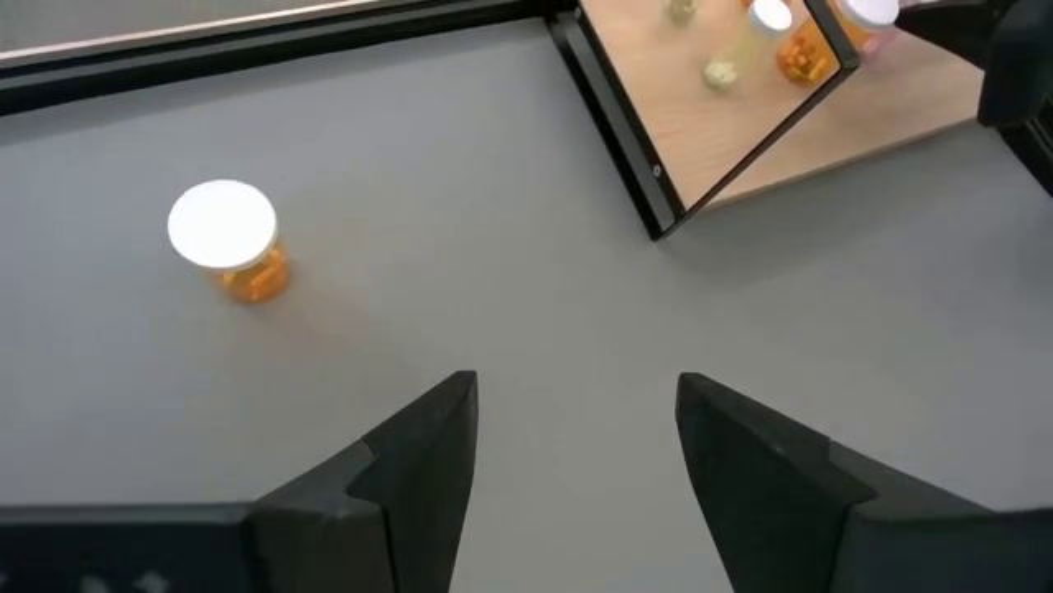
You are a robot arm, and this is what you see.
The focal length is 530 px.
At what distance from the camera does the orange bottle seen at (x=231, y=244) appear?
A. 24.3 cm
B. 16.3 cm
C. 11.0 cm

A.

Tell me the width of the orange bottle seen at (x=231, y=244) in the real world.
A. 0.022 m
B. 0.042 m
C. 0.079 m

B.

